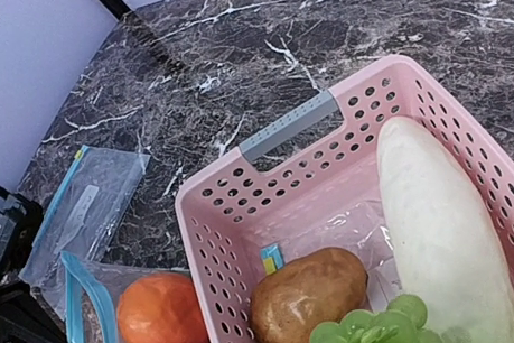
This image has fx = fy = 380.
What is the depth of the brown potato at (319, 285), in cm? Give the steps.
Physical span ~ 8.7 cm
Endpoints: (256, 337), (355, 257)
Apparent span = sqrt((355 - 256)**2 + (337 - 257)**2) = 127 px
Distance = focal length * physical span / apparent span = 380 * 8.7 / 127 = 26.0 cm
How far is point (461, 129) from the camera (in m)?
0.223
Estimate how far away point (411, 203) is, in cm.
22.4
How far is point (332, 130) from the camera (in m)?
0.302
